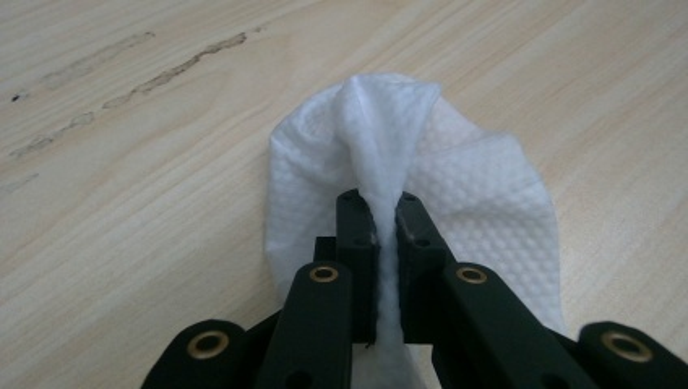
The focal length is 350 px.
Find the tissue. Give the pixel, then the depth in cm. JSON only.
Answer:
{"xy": [385, 221], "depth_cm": 8.5}

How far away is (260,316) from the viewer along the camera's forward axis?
0.339 ft

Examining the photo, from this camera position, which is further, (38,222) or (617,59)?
(617,59)

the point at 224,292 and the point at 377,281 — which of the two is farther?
the point at 224,292

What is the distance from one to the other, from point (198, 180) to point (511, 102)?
12.2cm

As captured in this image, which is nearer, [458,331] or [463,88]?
[458,331]

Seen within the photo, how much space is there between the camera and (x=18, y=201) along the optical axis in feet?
0.375

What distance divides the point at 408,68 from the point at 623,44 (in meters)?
0.098

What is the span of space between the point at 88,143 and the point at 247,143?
5.6cm

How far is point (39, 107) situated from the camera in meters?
0.129

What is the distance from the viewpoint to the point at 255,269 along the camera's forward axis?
0.108 meters

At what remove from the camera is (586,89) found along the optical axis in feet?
0.468

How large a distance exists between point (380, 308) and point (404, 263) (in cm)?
1.3

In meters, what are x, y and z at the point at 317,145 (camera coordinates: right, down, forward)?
(-0.008, -0.014, 0.100)

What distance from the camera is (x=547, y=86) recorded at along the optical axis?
0.143m

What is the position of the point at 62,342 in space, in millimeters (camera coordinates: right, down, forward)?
(-80, 42, 100)

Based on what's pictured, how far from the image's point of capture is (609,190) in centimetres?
12.5

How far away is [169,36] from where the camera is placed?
144 millimetres
